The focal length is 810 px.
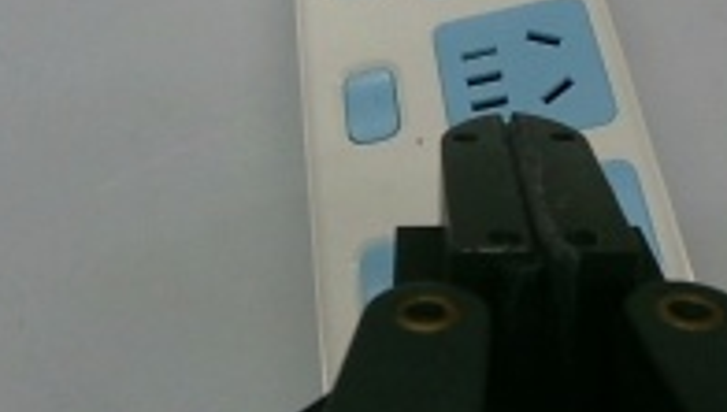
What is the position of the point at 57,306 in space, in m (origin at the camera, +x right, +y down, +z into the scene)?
(-0.074, 0.024, 0.208)

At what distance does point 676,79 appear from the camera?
189mm

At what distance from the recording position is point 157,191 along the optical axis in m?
0.214

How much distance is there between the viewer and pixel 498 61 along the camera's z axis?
16.9 centimetres

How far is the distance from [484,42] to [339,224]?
51mm

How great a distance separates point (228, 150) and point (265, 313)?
4.7cm

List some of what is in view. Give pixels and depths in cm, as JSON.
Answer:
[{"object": "power strip", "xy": [472, 35], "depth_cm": 17.4}]

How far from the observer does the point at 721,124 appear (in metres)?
0.182

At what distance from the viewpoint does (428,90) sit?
6.74 inches

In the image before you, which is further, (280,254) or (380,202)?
(280,254)

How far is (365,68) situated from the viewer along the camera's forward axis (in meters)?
0.178

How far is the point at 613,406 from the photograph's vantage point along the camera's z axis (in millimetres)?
76

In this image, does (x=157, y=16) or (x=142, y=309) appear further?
(x=157, y=16)

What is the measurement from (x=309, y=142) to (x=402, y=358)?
0.112 metres

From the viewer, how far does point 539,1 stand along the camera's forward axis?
173mm

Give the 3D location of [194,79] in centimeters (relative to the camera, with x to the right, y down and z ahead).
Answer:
(-4.6, -3.5, 22.6)

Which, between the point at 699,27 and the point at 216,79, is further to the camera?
the point at 216,79
